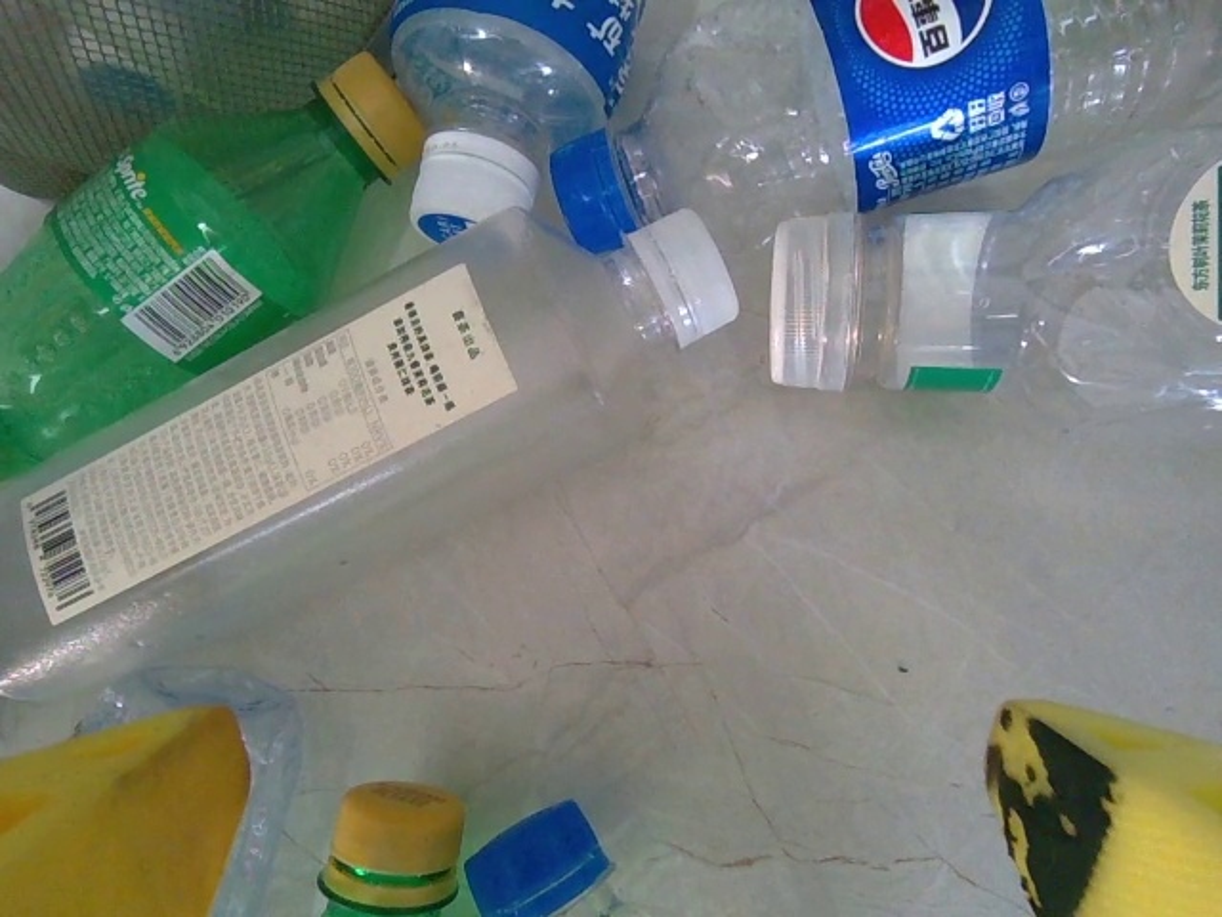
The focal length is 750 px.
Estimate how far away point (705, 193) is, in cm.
18.2
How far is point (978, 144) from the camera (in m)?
0.168
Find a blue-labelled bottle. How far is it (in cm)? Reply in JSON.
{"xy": [510, 77], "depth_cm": 18.6}
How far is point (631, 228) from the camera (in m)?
0.193
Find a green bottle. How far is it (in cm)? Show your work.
Position in the image: (396, 841)
Edge pixels: (331, 849), (459, 849)
Size in pixels = 459 - 331 = 128 px
True size ≈ 2.9 cm
Distance = focal length * true size / size in pixels = 750 * 2.9 / 128 = 17.0 cm
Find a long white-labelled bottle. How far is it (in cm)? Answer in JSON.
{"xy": [482, 371], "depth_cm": 16.2}
